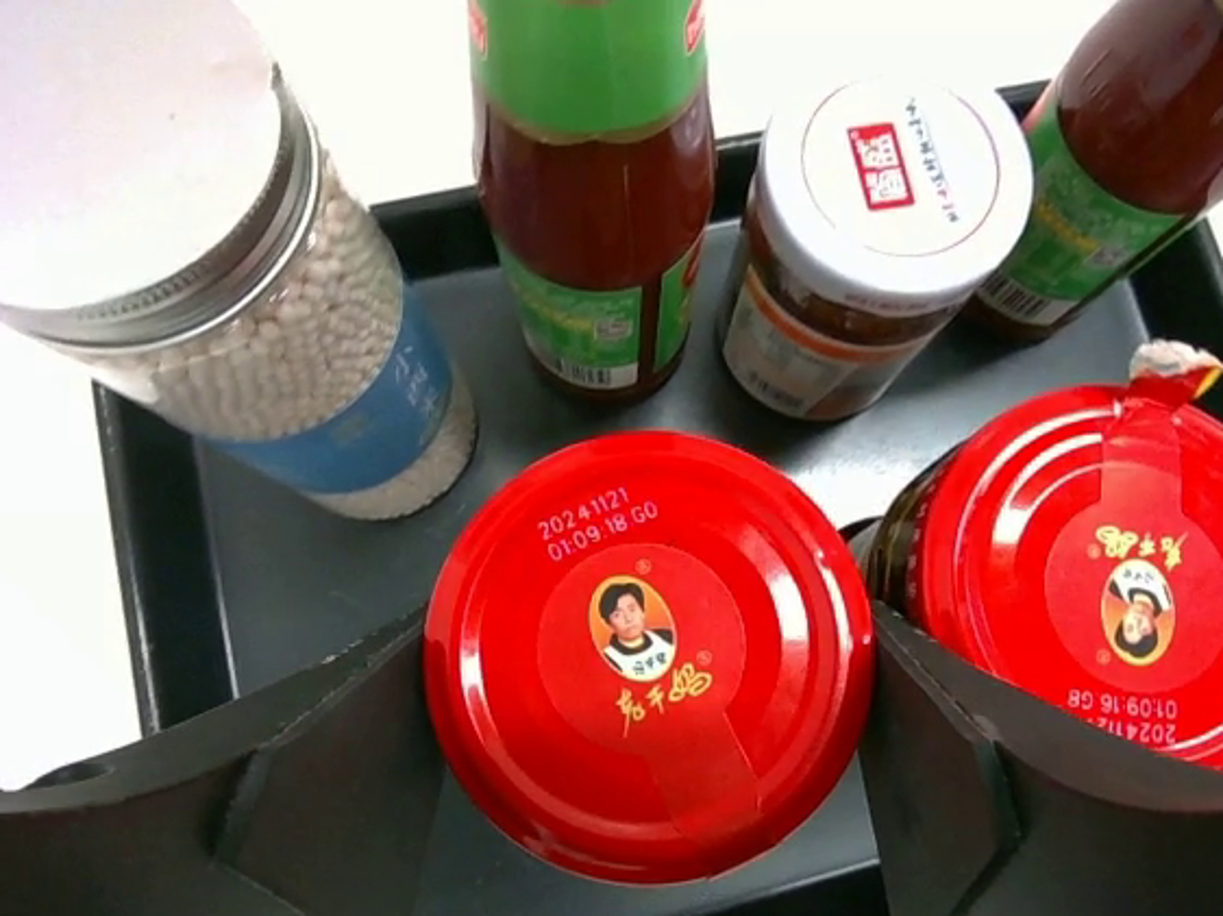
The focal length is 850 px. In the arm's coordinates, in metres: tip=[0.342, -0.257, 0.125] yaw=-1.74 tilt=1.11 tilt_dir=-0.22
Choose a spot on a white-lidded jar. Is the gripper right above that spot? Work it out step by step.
White-lidded jar: pixel (871, 242)
Spot straight below the gripper: (653, 620)
Gap right in the picture ≈ 0.046 m
Gap up in the picture ≈ 0.082 m
Picture right, in the arm's axes = (cos(yaw), sin(yaw)) = (cos(-1.74), sin(-1.74)) = (-0.168, -0.986)
Picture up, in the arm's axes = (-sin(yaw), cos(yaw)) = (0.986, -0.168)
Move = gap right × picture right + gap up × picture up = 0.046 × (-0.168, -0.986) + 0.082 × (0.986, -0.168) = (0.073, -0.059) m
New position = tip + move = (0.342, -0.257) + (0.073, -0.059) = (0.415, -0.316) m
Distance to move = √(0.073² + (-0.059)²) = 0.094 m
Lined up (within 0.02 m)? 0.094 ≥ 0.02, so no
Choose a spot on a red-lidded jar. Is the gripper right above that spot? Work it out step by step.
Red-lidded jar: pixel (649, 710)
Spot straight below the gripper: (653, 620)
Gap right in the picture ≈ -0.002 m
Gap up in the picture ≈ -0.016 m
Picture right, in the arm's axes = (cos(yaw), sin(yaw)) = (cos(-1.74), sin(-1.74)) = (-0.168, -0.986)
Picture up, in the arm's axes = (-sin(yaw), cos(yaw)) = (0.986, -0.168)
Move = gap right × picture right + gap up × picture up = -0.002 × (-0.168, -0.986) + (-0.016) × (0.986, -0.168) = (-0.015, 0.005) m
New position = tip + move = (0.342, -0.257) + (-0.015, 0.005) = (0.327, -0.252) m
Distance to move = √((-0.015)² + 0.005²) = 0.016 m
Lined up (within 0.02 m)? 0.016 < 0.02, so yes
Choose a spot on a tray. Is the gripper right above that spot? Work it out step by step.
Tray: pixel (283, 579)
Spot straight below the gripper: (653, 620)
Gap right in the picture ≈ -0.104 m
Gap up in the picture ≈ 0.023 m
Picture right, in the arm's axes = (cos(yaw), sin(yaw)) = (cos(-1.74), sin(-1.74)) = (-0.168, -0.986)
Picture up, in the arm's axes = (-sin(yaw), cos(yaw)) = (0.986, -0.168)
Move = gap right × picture right + gap up × picture up = -0.104 × (-0.168, -0.986) + 0.023 × (0.986, -0.168) = (0.040, 0.099) m
New position = tip + move = (0.342, -0.257) + (0.040, 0.099) = (0.382, -0.158) m
Distance to move = √(0.040² + 0.099²) = 0.107 m
Lined up (within 0.02 m)? 0.107 ≥ 0.02, so no
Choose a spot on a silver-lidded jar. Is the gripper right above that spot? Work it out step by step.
Silver-lidded jar: pixel (218, 275)
Spot straight below the gripper: (653, 620)
Gap right in the picture ≈ -0.064 m
Gap up in the picture ≈ 0.044 m
Picture right, in the arm's axes = (cos(yaw), sin(yaw)) = (cos(-1.74), sin(-1.74)) = (-0.168, -0.986)
Picture up, in the arm's axes = (-sin(yaw), cos(yaw)) = (0.986, -0.168)
Move = gap right × picture right + gap up × picture up = -0.064 × (-0.168, -0.986) + 0.044 × (0.986, -0.168) = (0.054, 0.056) m
New position = tip + move = (0.342, -0.257) + (0.054, 0.056) = (0.396, -0.201) m
Distance to move = √(0.054² + 0.056²) = 0.078 m
Lined up (within 0.02 m)? 0.078 ≥ 0.02, so no
